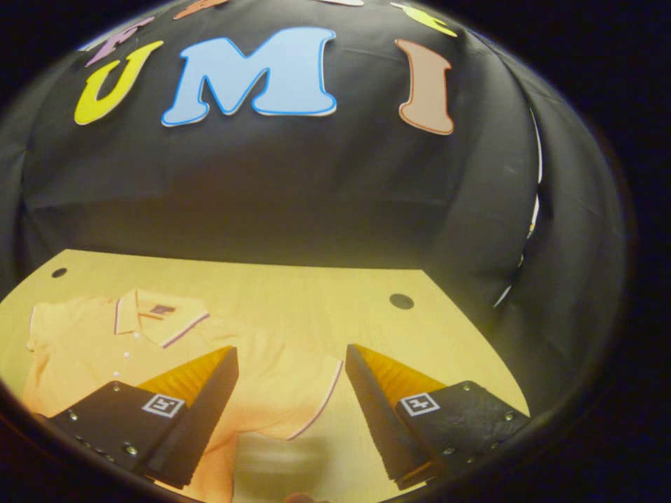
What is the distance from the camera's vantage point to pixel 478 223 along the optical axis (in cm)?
48.6

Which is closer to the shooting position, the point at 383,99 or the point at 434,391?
the point at 434,391

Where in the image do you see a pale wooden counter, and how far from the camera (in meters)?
(291, 294), 0.389 meters

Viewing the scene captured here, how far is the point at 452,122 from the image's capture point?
1.213ft

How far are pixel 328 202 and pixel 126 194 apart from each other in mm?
451

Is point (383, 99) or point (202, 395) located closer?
point (202, 395)

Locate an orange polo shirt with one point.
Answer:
(89, 343)

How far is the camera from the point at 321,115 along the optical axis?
0.330m

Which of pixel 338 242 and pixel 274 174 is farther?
pixel 338 242

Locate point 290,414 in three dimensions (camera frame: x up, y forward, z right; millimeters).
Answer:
(-201, 178, -37)

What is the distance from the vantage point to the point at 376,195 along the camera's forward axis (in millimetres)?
440

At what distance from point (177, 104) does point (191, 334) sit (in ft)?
1.593

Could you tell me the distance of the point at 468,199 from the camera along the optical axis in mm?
472

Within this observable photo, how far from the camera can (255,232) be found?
1.414ft

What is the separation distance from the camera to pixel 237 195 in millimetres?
382

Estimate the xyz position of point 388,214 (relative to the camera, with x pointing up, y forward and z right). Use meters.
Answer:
(0.090, 0.468, 0.116)

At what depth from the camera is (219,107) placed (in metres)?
0.289

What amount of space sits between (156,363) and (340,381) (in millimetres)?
239

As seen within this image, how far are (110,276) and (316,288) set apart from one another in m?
0.462
